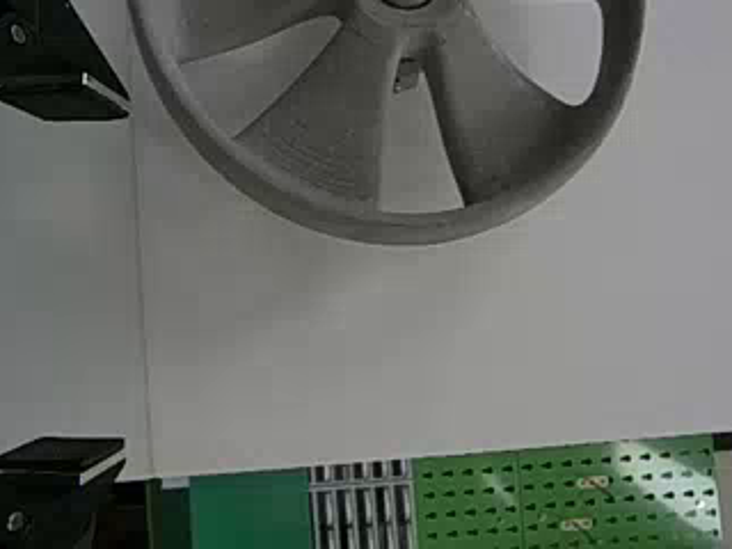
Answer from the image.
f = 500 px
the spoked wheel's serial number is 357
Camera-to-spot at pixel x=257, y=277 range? 36.1 centimetres
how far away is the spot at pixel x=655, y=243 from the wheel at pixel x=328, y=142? 25.9 centimetres
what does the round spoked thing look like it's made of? it looks like dull grey metal, maybe cast.
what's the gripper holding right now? nothing, it's empty
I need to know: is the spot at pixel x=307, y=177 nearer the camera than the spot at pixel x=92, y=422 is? yes
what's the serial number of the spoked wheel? 357
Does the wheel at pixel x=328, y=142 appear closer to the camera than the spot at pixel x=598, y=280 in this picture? yes
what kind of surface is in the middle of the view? it's a plain, flat, light grey or white surface.
